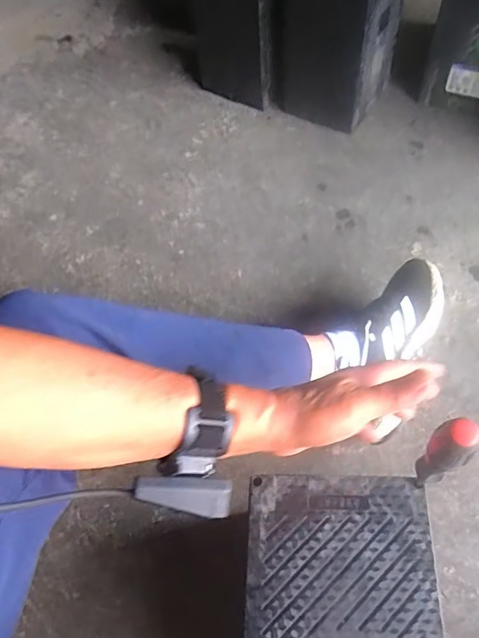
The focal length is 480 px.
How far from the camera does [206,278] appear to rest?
0.827 meters

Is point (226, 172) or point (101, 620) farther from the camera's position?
point (226, 172)

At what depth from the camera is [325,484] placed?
463 millimetres

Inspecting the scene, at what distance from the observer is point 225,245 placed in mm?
874

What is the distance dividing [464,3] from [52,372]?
38.06 inches

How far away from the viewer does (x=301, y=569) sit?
41.9 centimetres

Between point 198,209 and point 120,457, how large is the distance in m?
0.667

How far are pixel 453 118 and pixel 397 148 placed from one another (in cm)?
15.9

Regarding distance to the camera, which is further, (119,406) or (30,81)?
(30,81)

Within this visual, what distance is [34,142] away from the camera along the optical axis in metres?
1.050

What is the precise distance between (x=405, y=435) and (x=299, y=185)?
0.505 meters

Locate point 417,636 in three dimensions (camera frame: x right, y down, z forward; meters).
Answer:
(0.155, 0.277, 0.380)

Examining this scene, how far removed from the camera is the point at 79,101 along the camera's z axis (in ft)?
3.676

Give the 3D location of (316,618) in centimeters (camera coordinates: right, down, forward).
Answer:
(6.8, 26.8, 39.6)

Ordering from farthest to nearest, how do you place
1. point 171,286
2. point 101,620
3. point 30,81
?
point 30,81 → point 171,286 → point 101,620

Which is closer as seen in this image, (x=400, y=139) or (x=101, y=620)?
(x=101, y=620)

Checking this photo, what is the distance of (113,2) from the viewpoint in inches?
50.81

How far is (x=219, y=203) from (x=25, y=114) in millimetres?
494

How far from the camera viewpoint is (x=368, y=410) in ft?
1.112

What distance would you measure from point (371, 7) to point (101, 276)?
2.010 ft

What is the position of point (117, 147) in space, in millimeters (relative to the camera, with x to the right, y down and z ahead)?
(-242, -335, 1036)

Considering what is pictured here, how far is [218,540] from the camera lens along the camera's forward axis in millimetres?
584

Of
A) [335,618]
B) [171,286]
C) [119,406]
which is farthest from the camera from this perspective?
[171,286]
